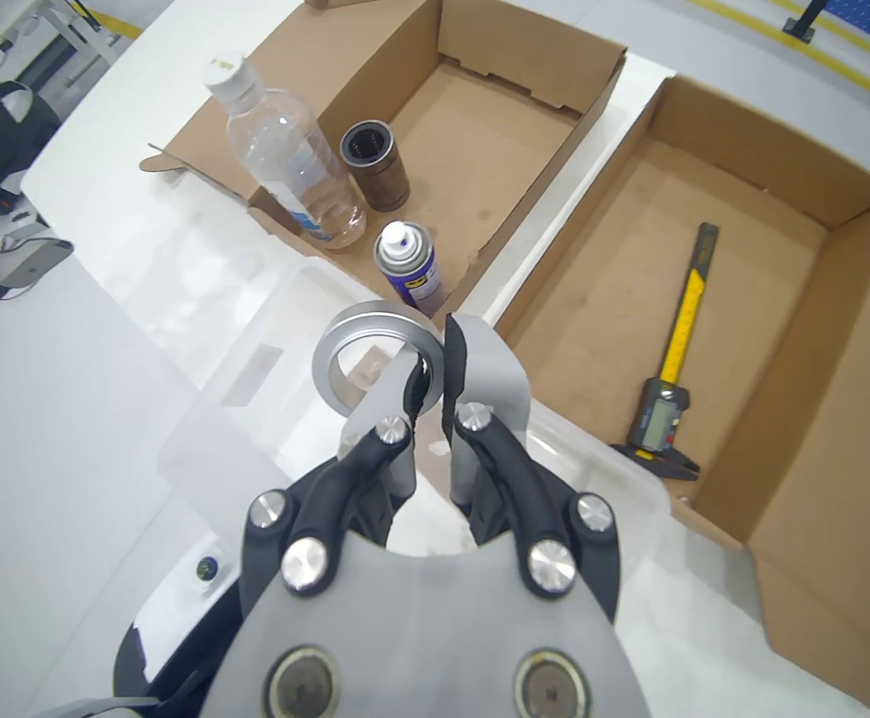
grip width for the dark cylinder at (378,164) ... 1.9 inches
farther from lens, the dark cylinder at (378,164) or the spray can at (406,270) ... the dark cylinder
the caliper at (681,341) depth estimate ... 10.8 inches
